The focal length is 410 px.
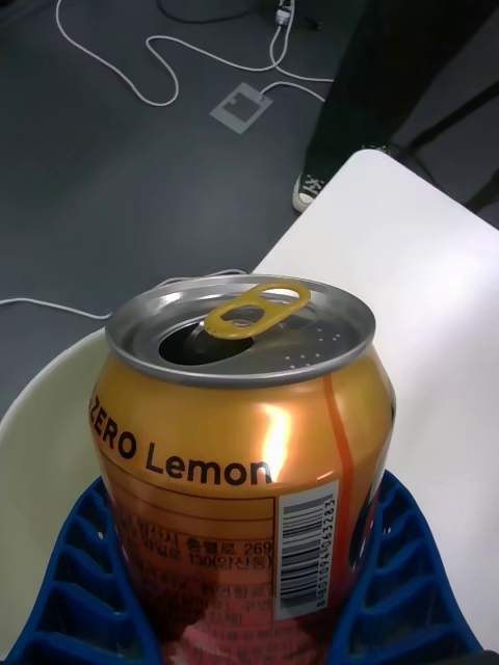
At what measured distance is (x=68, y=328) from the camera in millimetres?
1218

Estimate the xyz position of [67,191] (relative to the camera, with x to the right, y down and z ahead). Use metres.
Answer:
(-0.603, -0.477, 1.353)

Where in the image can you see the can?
(240,457)

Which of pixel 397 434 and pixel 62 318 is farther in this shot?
pixel 62 318

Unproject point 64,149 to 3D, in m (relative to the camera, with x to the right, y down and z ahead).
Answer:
(-0.634, -0.645, 1.405)

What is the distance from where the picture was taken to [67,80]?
1501 millimetres

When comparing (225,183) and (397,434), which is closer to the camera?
(397,434)

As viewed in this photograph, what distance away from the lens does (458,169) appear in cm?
153.4

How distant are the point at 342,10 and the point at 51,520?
224.8 centimetres

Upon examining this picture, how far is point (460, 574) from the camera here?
0.437 meters

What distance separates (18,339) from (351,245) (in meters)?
1.047

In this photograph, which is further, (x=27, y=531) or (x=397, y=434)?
(x=397, y=434)

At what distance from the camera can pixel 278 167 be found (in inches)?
58.07

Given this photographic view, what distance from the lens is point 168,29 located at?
1636mm

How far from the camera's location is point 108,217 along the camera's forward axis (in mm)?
1338

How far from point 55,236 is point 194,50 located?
97.4 centimetres

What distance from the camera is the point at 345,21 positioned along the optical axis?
1764mm

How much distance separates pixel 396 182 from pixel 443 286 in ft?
0.571
